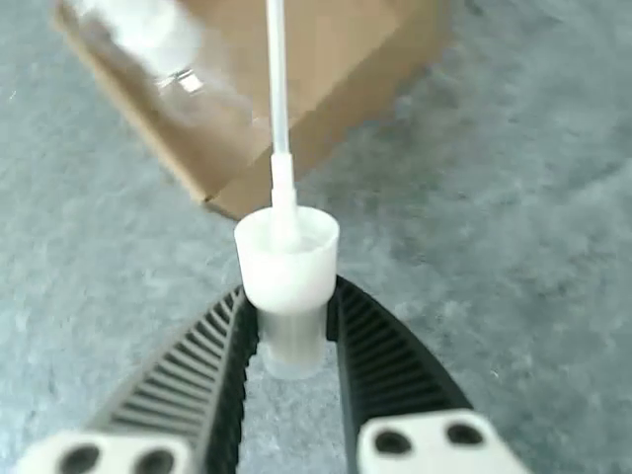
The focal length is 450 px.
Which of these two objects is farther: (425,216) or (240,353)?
(425,216)

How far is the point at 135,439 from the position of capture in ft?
0.242

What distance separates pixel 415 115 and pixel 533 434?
15.6 cm

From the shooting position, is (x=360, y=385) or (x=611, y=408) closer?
(x=360, y=385)

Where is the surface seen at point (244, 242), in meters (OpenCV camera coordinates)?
(-0.016, 0.002, 0.112)

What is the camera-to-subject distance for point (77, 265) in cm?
24.8

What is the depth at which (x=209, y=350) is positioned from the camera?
0.332 ft

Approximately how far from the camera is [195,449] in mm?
75

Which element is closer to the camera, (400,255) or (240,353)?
(240,353)

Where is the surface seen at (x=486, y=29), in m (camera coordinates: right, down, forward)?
(0.084, -0.098, 0.213)

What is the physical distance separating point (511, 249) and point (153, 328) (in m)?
0.183

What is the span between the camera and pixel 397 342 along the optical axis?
0.341ft

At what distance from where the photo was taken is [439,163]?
0.701 ft

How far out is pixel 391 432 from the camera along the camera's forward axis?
0.249ft

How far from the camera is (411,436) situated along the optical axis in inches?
2.90

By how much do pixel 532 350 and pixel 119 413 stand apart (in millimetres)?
181

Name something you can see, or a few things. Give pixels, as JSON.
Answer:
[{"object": "dip tube", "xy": [275, 99]}]

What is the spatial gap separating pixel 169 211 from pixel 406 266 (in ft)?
0.419
